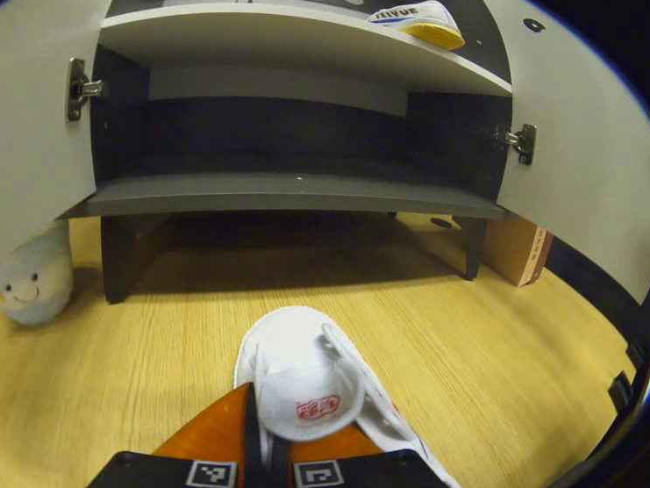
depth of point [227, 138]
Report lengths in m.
0.405 m
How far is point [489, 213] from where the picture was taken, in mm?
304 mm
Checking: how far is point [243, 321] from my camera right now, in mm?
242 mm
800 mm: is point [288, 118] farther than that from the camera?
no
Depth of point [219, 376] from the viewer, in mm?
181 mm
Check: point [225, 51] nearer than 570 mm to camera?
yes
